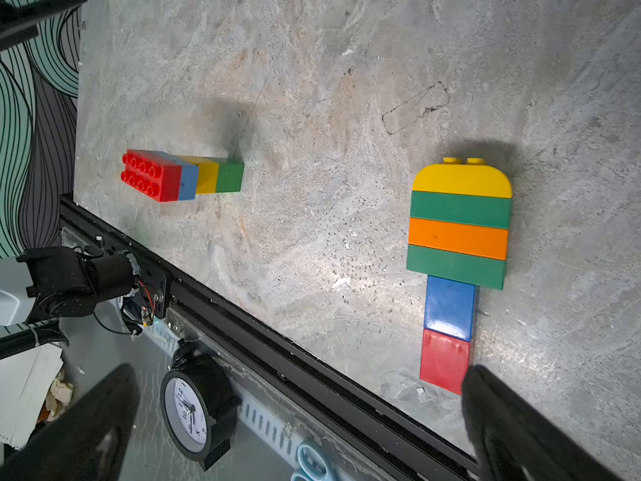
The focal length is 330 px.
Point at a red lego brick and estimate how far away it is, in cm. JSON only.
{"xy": [446, 353], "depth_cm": 23.8}
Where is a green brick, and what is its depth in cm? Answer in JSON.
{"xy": [466, 268], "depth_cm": 22.7}
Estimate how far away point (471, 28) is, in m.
0.245
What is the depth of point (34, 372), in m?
0.729
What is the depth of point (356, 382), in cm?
31.6
